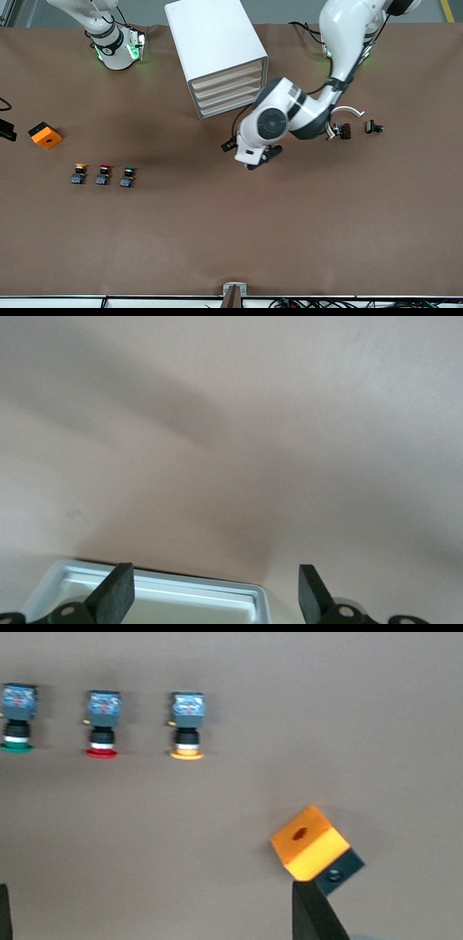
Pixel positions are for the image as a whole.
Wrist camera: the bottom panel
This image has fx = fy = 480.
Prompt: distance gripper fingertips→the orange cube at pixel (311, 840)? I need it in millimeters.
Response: Roughly 430 mm.

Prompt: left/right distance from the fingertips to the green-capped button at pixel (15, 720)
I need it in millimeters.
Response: 178 mm left.

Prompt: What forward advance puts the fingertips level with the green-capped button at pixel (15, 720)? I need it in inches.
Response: Close to 15.5 in.

